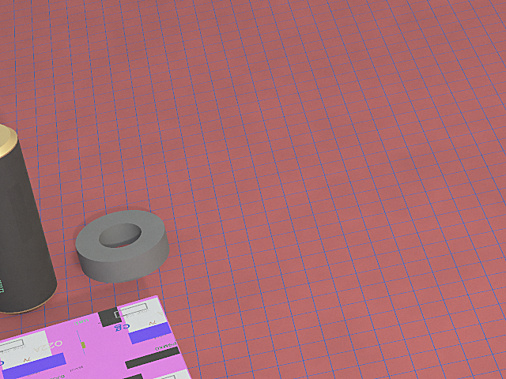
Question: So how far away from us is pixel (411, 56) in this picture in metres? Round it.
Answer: About 1.5 m

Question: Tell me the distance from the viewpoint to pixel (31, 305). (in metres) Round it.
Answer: About 1.2 m

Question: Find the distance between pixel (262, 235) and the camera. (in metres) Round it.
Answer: About 1.3 m

